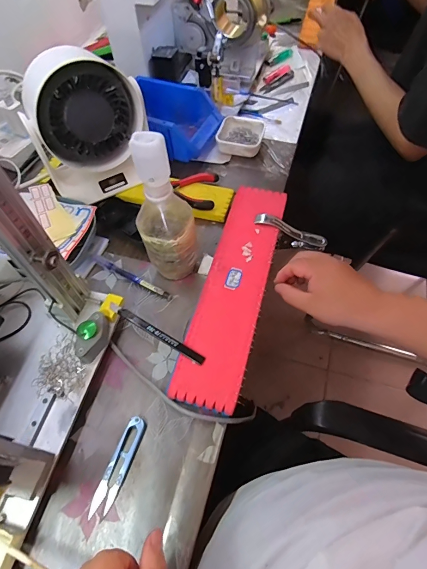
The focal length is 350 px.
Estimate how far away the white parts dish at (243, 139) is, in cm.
63.7
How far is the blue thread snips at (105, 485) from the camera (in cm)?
37.8
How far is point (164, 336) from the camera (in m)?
0.421
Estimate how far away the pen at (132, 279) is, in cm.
50.0
